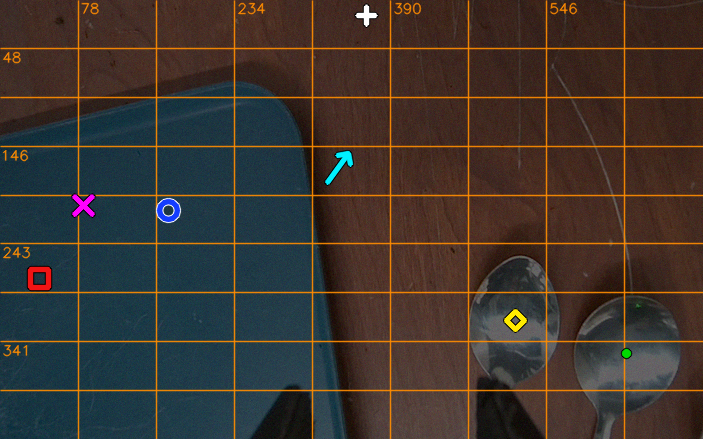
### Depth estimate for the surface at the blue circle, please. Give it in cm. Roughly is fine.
The camera is 23 cm from the surface at the blue circle.

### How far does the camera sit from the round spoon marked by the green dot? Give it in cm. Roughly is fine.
16 cm.

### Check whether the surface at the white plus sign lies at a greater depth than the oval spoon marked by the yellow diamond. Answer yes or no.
yes

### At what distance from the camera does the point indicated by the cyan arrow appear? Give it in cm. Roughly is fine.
Looks like 21 cm.

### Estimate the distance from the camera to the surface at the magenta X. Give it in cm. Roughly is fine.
Close to 25 cm.

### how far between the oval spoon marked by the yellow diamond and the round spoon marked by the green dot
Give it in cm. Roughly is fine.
Around 4 cm.

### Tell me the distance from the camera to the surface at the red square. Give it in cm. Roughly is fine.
The depth is 26 cm.

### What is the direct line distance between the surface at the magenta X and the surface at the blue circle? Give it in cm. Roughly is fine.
About 5 cm.

